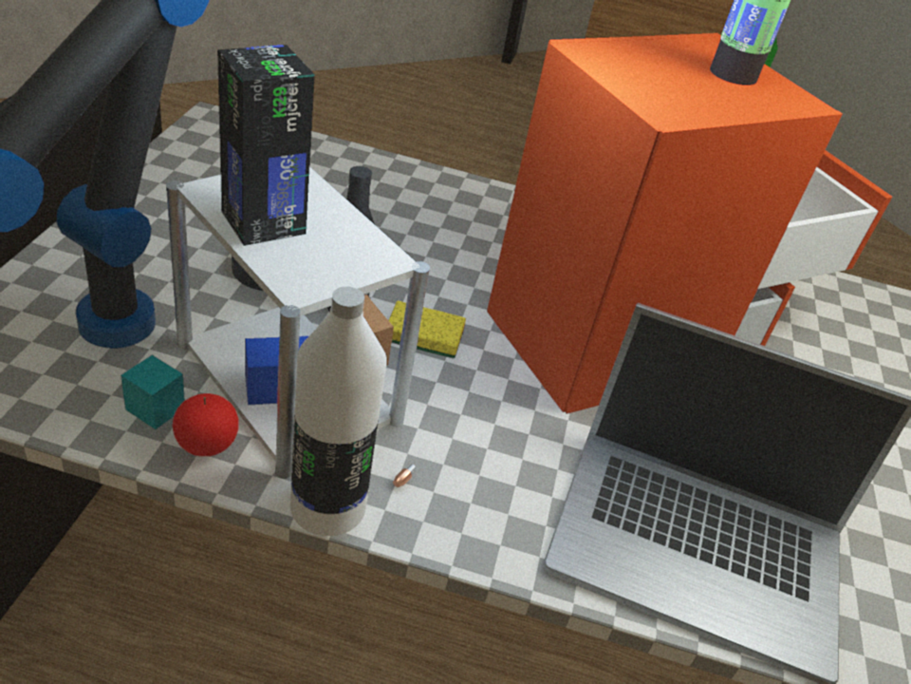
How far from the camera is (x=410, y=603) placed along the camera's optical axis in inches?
72.69

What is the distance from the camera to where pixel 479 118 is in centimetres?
366.0

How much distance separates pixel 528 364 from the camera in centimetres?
124.0

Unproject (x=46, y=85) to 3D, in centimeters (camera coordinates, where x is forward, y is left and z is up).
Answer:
(85.3, 40.7, 25.5)

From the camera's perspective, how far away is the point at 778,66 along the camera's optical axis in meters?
3.805

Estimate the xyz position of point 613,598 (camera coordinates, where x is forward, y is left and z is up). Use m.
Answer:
(0.958, -0.177, -0.286)

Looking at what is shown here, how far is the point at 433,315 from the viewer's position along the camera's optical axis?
49.38 inches

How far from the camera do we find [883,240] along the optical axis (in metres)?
3.401

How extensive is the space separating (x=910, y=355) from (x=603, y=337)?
0.643 metres

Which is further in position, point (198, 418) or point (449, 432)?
point (449, 432)

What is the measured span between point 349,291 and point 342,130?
8.927 ft

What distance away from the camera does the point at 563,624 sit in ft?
3.139

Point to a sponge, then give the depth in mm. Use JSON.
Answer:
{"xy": [433, 330], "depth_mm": 1230}

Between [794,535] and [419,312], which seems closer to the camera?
[419,312]

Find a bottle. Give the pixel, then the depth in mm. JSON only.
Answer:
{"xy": [336, 418], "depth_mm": 844}

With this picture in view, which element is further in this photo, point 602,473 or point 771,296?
point 771,296

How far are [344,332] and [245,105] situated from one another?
0.242 meters

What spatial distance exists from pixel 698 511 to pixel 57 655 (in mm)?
1273

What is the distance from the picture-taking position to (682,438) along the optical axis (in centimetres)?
108.9
